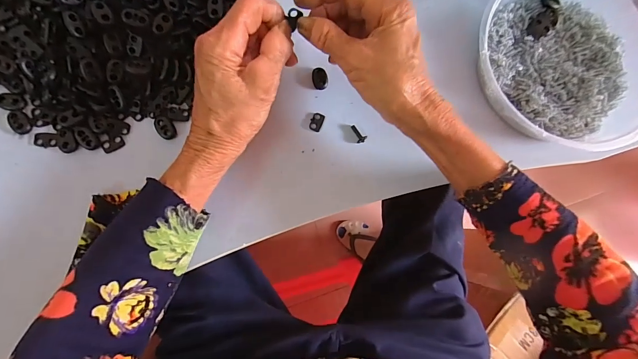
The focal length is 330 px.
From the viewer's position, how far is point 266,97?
24.2cm

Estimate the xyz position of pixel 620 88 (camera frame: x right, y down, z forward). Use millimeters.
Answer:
(305, -92, 330)

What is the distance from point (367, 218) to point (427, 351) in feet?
2.027

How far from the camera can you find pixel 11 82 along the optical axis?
0.927 ft

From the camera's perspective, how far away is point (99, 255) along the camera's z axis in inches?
9.24

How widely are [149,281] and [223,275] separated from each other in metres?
0.232

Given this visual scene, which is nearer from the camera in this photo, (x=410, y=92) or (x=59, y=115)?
(x=410, y=92)

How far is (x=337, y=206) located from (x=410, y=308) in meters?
0.243

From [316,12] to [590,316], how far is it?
0.305 m

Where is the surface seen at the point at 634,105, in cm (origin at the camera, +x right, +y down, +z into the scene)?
(31.5, -7.4, 32.6)

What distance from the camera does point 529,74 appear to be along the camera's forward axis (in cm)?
33.4

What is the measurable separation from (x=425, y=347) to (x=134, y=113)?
420mm

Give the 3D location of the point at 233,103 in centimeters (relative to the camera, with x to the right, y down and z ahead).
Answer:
(-6.2, -5.4, 23.4)

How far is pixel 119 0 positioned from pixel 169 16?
3.8cm

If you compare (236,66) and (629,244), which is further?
(629,244)

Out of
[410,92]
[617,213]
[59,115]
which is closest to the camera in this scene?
[410,92]

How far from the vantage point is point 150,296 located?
0.791 ft

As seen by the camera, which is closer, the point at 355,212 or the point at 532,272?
the point at 532,272

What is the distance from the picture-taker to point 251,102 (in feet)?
0.782

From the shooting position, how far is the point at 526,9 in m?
0.339

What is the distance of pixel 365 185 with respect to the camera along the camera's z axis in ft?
1.056

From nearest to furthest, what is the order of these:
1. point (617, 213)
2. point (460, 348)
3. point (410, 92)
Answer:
point (410, 92) → point (460, 348) → point (617, 213)

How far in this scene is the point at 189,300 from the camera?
41.8 centimetres
